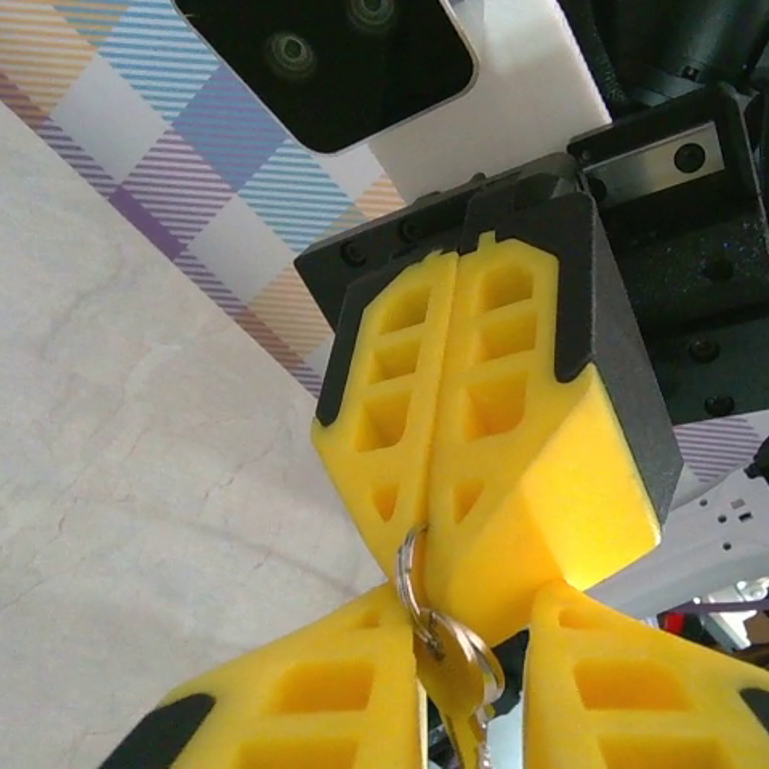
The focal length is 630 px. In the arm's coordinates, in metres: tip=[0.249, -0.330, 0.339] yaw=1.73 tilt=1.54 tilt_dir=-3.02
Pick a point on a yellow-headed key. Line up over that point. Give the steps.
Yellow-headed key: at (454, 678)
Going straight down, the gripper lands at: (473, 624)
Gap right in the picture: about -0.003 m
Gap up in the picture: about -0.010 m
Picture right, in the arm's axes = (cos(yaw), sin(yaw)) = (cos(1.73), sin(1.73)) = (-0.159, 0.987)
Picture up, in the arm's axes = (-sin(yaw), cos(yaw)) = (-0.987, -0.159)
Move = gap right * picture right + gap up * picture up = -0.003 * (-0.159, 0.987) + (-0.010) * (-0.987, -0.159) = (0.010, -0.001) m
New position = tip + move = (0.249, -0.330) + (0.010, -0.001) = (0.259, -0.331) m
Distance to move = sqrt(0.010^2 + (-0.001)^2) = 0.010 m
Lined up already (within 0.02 m)? 0.010 < 0.02, so yes
